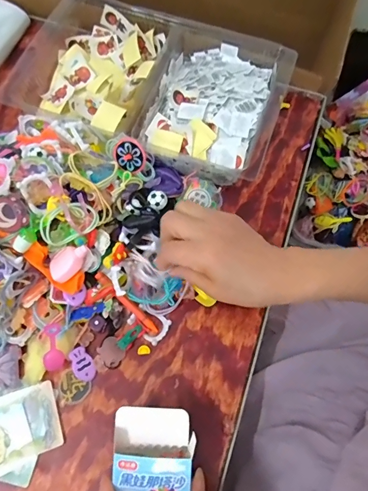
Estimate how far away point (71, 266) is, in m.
0.378
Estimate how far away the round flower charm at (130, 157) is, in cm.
42.9
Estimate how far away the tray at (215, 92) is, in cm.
48.6
